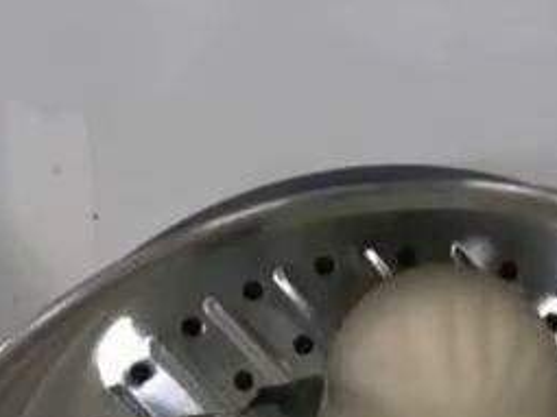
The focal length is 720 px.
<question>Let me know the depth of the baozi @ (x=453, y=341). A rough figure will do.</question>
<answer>0.22 m.</answer>
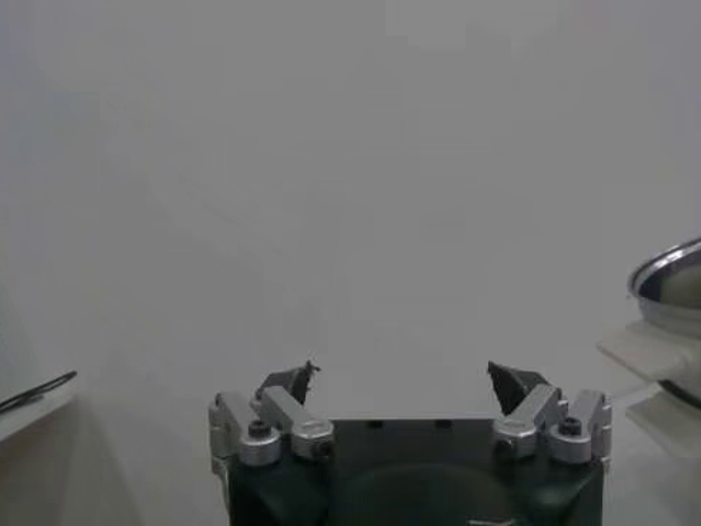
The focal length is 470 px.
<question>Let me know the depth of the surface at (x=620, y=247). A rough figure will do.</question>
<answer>0.59 m.</answer>
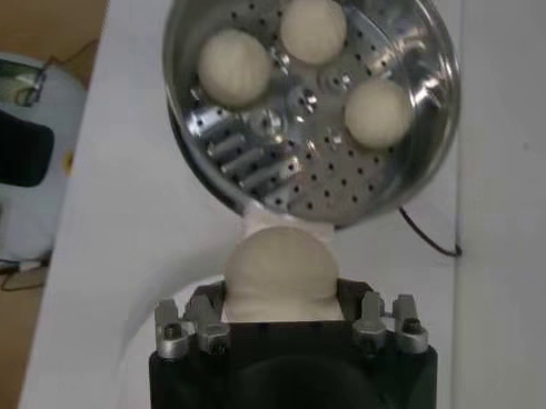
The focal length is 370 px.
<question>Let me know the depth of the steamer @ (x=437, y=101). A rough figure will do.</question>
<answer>0.39 m.</answer>
